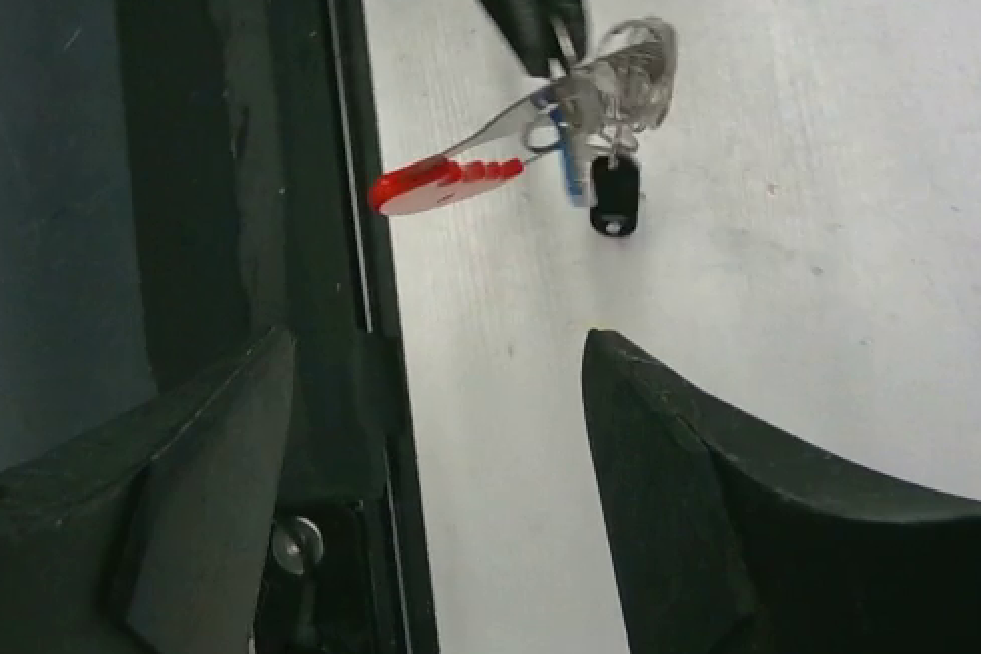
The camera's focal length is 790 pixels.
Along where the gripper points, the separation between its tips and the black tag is 196 mm.
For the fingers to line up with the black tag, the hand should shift 85 mm to the right.
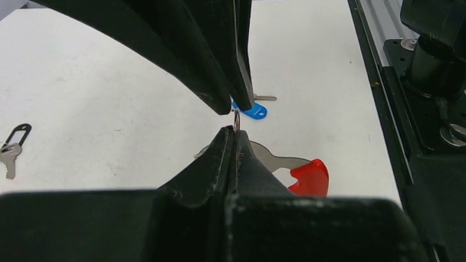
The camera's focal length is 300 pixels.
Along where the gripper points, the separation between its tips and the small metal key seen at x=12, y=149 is 99 mm.
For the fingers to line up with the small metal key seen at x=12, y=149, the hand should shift 278 mm to the left.
